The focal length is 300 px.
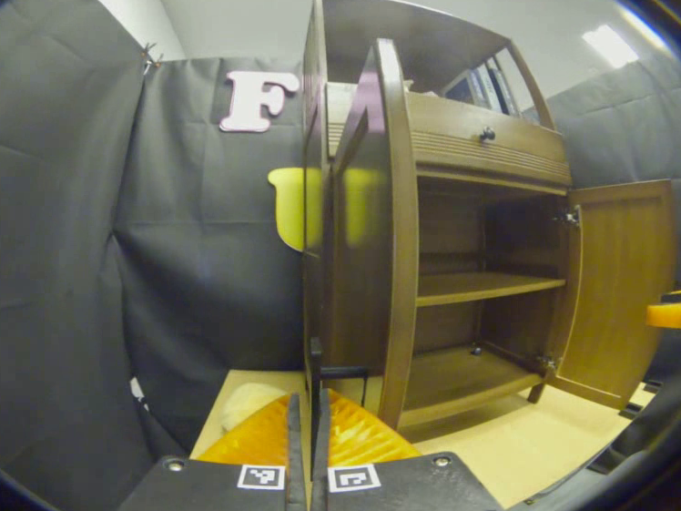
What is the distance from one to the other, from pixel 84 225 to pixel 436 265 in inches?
40.75

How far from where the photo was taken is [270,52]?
970mm

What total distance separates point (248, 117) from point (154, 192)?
405 millimetres

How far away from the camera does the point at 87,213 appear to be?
61.6cm

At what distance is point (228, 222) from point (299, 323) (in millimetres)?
394

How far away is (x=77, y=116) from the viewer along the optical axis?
1.725ft

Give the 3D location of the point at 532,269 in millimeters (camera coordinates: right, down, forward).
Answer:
(465, 40, 593)

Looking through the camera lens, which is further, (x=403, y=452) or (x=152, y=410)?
(x=152, y=410)

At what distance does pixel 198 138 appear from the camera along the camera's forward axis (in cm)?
74.3

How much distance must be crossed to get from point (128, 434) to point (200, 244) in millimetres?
841

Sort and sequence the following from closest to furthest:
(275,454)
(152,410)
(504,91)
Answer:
1. (275,454)
2. (504,91)
3. (152,410)

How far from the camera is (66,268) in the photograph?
1.788 feet

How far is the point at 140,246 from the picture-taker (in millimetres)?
694

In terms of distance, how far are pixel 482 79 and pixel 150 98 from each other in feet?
3.246

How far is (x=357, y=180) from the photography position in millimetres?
254

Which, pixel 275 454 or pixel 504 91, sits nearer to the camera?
pixel 275 454

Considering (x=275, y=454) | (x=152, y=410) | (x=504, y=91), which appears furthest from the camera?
(x=152, y=410)

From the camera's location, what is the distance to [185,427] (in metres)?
0.728

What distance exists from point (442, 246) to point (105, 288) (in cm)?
97.7

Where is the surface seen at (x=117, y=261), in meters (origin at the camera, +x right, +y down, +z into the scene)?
(-0.654, 0.027, 0.678)

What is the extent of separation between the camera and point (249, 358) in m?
0.789

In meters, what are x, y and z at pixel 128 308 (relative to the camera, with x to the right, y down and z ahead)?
(-0.618, 0.186, 0.681)

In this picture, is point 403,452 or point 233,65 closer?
point 403,452
